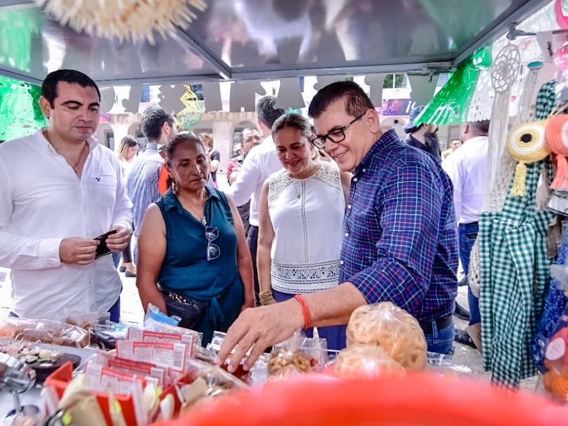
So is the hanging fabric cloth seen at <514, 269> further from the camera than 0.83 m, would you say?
Yes.
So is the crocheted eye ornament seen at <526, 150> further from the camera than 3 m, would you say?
No.
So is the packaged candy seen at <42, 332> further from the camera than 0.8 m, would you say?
Yes.
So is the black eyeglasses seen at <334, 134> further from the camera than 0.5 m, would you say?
Yes.
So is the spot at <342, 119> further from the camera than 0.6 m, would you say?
Yes.
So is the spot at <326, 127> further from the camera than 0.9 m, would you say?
Yes.
